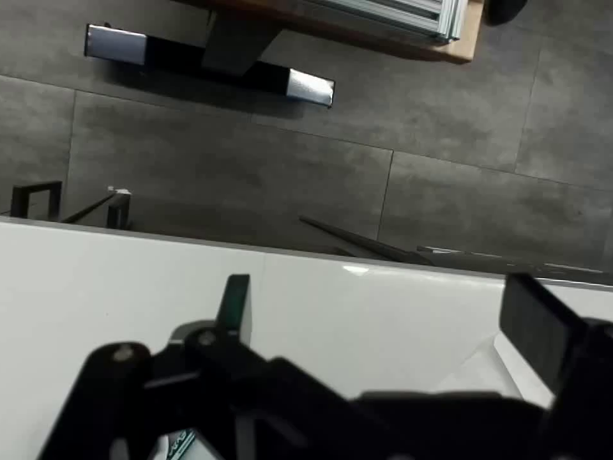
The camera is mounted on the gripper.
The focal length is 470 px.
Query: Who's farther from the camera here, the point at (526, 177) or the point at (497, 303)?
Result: point at (526, 177)
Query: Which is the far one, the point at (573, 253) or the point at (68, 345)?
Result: point at (573, 253)
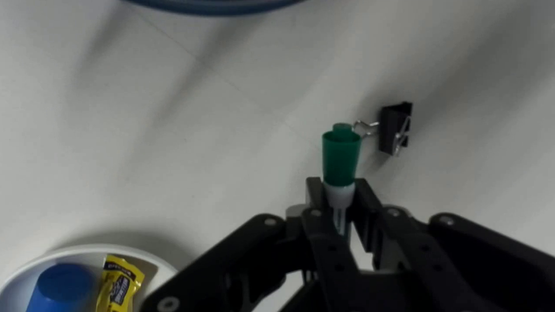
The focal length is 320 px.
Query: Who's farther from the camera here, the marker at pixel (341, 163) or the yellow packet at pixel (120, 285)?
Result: yellow packet
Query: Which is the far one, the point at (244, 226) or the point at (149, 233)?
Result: point at (149, 233)
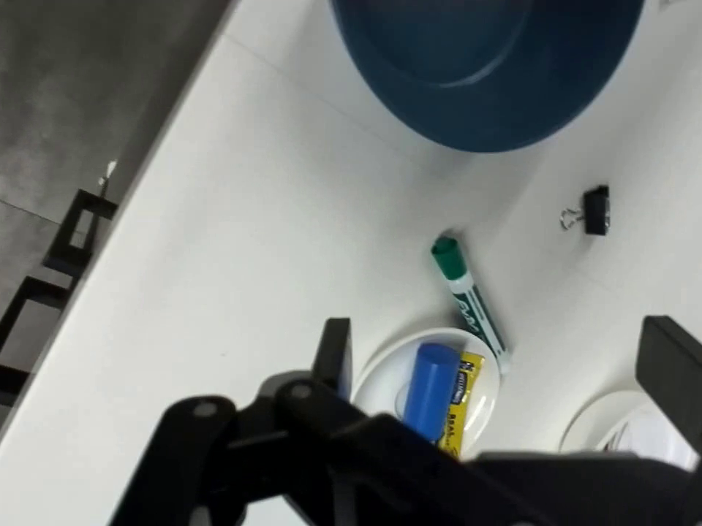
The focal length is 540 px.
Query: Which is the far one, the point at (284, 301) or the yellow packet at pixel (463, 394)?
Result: yellow packet at pixel (463, 394)
